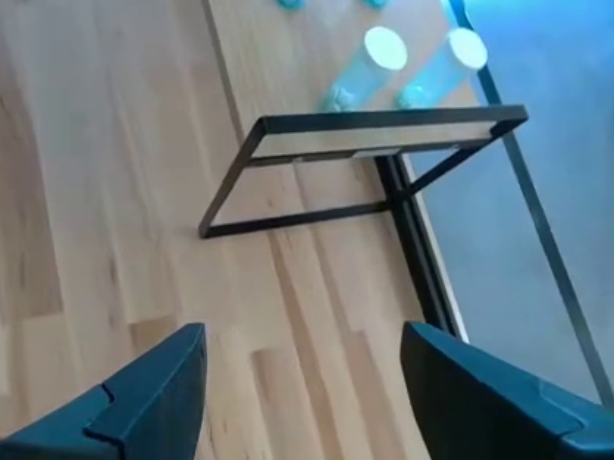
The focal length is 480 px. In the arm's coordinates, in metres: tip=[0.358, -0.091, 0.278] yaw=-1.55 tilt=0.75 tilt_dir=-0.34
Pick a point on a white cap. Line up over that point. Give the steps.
White cap: at (385, 47)
Going straight down, the gripper lands at: (164, 395)
Error right in the image: about 0.080 m
Error up in the image: about 0.172 m
Image right, in the arm's axes = (cos(yaw), sin(yaw)) = (cos(-1.55), sin(-1.55)) = (0.021, -1.000)
Image up, in the arm's axes = (-sin(yaw), cos(yaw)) = (1.000, 0.021)
Move = error right * image right + error up * image up = 0.080 * (0.021, -1.000) + 0.172 * (1.000, 0.021) = (0.174, -0.076) m
Target = tip + move = (0.358, -0.091) + (0.174, -0.076) = (0.532, -0.167) m
Distance to move = sqrt(0.174^2 + (-0.076)^2) = 0.190 m
Lined up already (within 0.02 m)? 0.190 >= 0.02, so no
